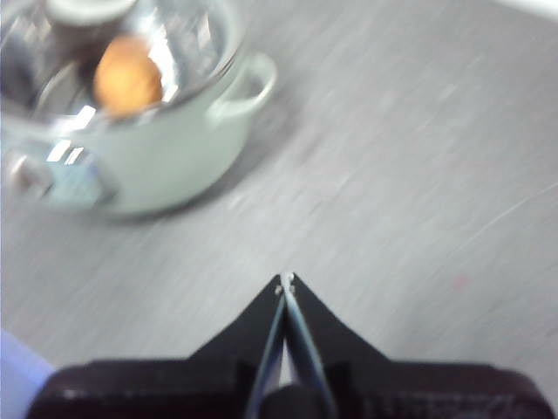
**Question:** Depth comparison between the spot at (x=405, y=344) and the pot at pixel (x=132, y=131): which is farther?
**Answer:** The spot at (x=405, y=344) is the farther one.

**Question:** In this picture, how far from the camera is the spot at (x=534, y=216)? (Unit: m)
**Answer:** 0.424 metres, roughly.

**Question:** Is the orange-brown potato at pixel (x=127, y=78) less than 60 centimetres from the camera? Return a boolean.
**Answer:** true

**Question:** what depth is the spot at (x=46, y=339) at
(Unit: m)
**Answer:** That's 0.332 metres.

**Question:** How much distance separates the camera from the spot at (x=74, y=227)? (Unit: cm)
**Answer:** That's 38.9 centimetres.

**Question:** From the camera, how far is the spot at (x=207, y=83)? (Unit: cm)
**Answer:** 31.2 centimetres or so.

